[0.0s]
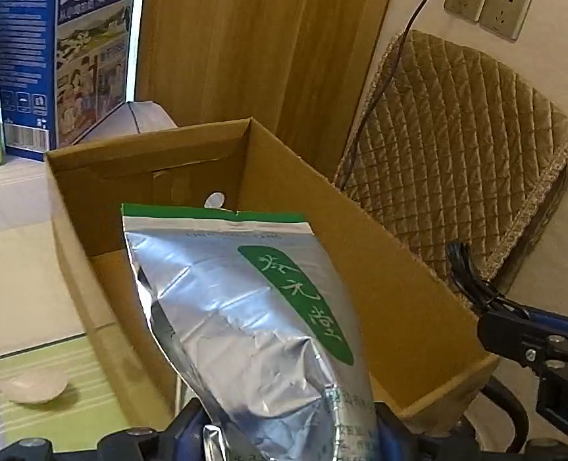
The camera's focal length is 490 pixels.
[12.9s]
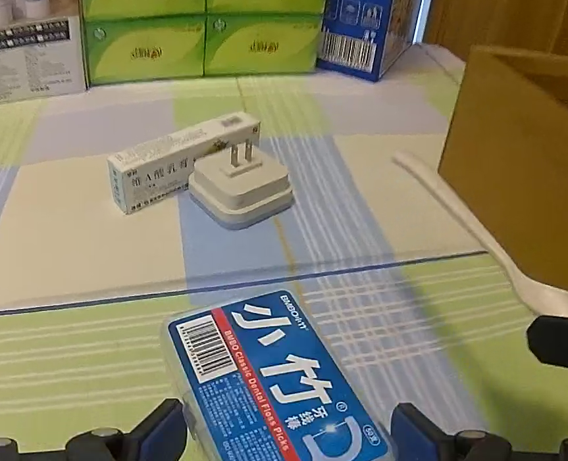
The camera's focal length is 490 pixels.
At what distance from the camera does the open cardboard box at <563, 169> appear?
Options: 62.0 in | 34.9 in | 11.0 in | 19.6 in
11.0 in
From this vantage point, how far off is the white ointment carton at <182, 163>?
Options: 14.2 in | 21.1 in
14.2 in
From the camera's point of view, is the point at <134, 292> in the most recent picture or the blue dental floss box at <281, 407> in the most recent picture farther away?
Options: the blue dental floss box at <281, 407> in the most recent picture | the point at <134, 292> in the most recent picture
the point at <134, 292> in the most recent picture
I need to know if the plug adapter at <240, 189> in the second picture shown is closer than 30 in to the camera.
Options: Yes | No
Yes
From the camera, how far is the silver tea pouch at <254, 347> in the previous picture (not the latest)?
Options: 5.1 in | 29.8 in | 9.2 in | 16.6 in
5.1 in
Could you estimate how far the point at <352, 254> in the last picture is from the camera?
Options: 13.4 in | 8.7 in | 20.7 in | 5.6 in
13.4 in
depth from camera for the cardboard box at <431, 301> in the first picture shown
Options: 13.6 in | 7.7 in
13.6 in
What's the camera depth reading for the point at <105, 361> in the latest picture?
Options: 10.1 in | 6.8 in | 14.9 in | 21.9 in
10.1 in
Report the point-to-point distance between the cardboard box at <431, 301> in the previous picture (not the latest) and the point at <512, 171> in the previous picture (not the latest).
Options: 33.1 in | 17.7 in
17.7 in
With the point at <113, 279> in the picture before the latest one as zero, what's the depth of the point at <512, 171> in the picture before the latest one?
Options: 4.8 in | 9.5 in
9.5 in
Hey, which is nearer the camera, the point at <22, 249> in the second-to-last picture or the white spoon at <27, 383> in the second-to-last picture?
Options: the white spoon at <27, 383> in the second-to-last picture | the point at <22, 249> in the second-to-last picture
the white spoon at <27, 383> in the second-to-last picture
